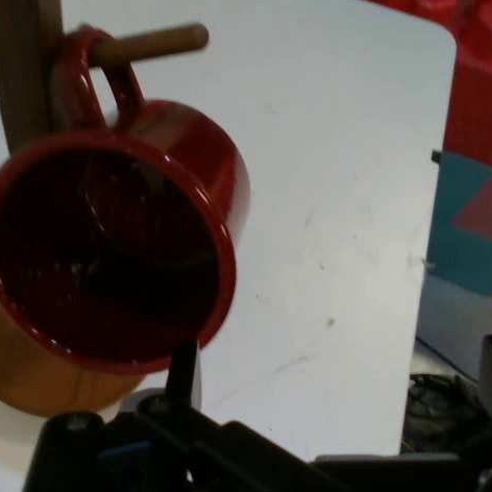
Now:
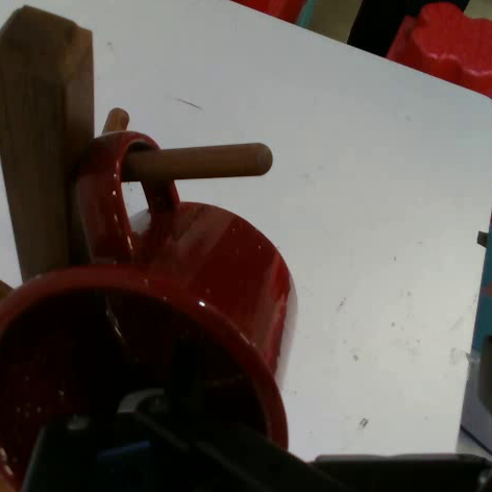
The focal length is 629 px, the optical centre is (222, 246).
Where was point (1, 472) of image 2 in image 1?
[9, 319]
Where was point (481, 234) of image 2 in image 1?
[434, 152]
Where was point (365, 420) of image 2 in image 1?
[331, 320]
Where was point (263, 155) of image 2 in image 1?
[201, 31]
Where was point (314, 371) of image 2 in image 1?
[284, 280]
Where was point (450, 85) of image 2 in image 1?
[405, 18]
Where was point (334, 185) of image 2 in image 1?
[297, 115]
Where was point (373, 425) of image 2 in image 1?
[340, 326]
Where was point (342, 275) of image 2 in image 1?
[307, 195]
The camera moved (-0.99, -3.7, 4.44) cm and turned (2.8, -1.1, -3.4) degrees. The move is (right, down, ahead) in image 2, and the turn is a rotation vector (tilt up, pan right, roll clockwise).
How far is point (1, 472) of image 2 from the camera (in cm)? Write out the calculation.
In image 1: (9, 319)
Lens distortion: small
Corrected for the turn = (9, 319) rotated by (-2.8, 1.1, 3.4) degrees = (16, 337)
Disparity in y = 337 - 472 = -135 px
Pixels from centre = 337 - 246 = 91 px
Depth = (focal length * move down - pixels from centre * move ahead) / disparity = (629 * (-3.7) - 91 * 4.44) / (-135) = (-2327.3 - 404.04) / (-135) = -2731.34 / (-135) = 20.2 cm
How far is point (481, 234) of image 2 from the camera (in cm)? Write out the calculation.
In image 1: (434, 152)
Lens distortion: small
Corrected for the turn = (434, 152) rotated by (-2.8, 1.1, 3.4) degrees = (451, 196)
Disparity in y = 196 - 234 = -38 px
Pixels from centre = 196 - 246 = -50 px
Depth = (focal length * move down - pixels from centre * move ahead) / disparity = (629 * (-3.7) - (-50) * 4.44) / (-38) = (-2327.3 - (-222)) / (-38) = -2105.3 / (-38) = 55.4 cm
